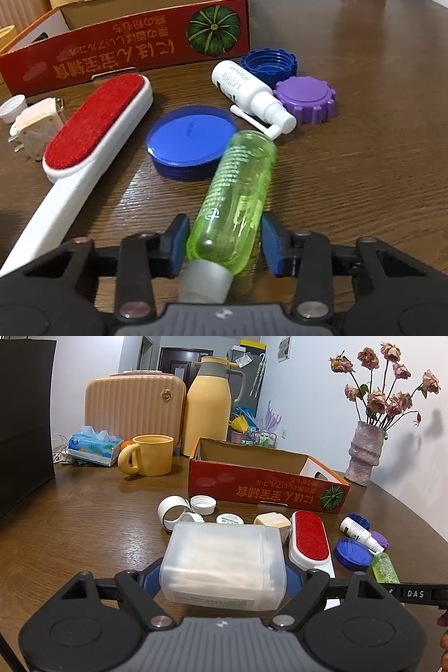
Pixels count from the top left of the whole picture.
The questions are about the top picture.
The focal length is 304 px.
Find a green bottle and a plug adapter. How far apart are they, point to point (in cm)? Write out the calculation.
Green bottle: pixel (235, 194), depth ≈ 13.7 cm
Plug adapter: pixel (39, 132), depth ≈ 22.3 cm
Offset in the image plane ≈ 16.6 cm
Depth offset = 22.3 − 13.7 = 8.6 cm
Distance = √(offset in the image plane² + depth offset²) = √(16.6² + 8.6²) = 18.7 cm
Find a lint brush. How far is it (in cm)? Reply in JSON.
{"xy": [94, 128], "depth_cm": 21.2}
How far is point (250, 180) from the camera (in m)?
0.14
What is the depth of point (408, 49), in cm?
32.5
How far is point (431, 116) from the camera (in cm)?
22.5
